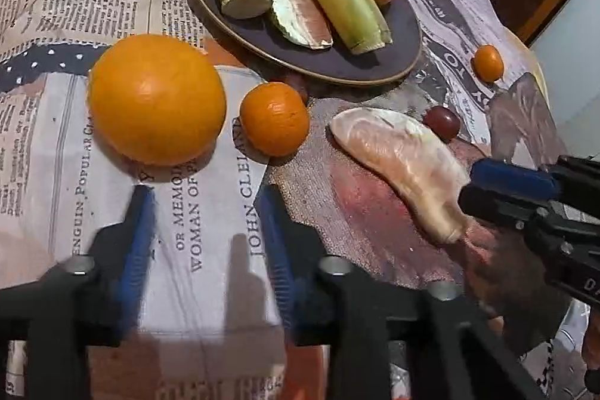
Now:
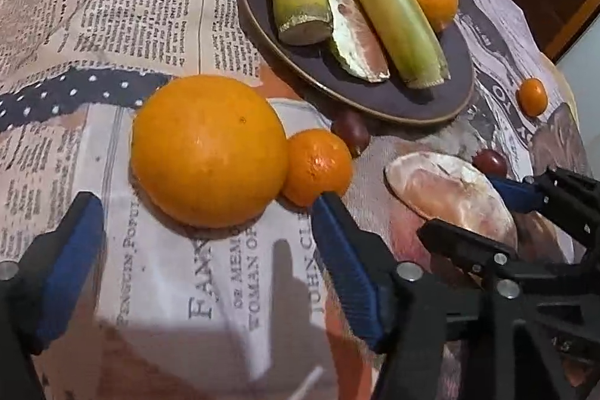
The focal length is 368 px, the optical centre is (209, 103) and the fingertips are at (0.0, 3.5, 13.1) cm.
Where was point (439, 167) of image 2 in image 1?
[382, 120]
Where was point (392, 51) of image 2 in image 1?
[335, 21]
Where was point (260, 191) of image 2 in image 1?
[201, 137]
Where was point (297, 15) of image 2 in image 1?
out of view
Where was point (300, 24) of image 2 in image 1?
out of view
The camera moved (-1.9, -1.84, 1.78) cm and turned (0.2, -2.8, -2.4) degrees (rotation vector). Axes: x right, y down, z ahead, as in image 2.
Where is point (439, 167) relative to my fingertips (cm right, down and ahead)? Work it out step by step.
In image 1: (382, 120)
Lens distortion: too large to triangulate
Depth by eye: about 17.0 cm
Right of the camera: about 12.5 cm
Down from the camera: about 3.5 cm
From the fingertips = (right, down, depth) - fingertips = (12.5, 3.5, 17.0) - (0.0, 3.5, 13.1) = (12.5, 0.0, 3.9) cm
Between the fingers? no
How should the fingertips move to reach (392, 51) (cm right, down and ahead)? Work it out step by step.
In image 1: (335, 21)
Lens distortion: too large to triangulate
Depth by eye: about 21.8 cm
Right of the camera: about 12.0 cm
Down from the camera: about -3.4 cm
From the fingertips = (right, down, depth) - fingertips = (12.0, -3.4, 21.8) - (0.0, 3.5, 13.1) = (12.0, -6.9, 8.7) cm
Between the fingers? no
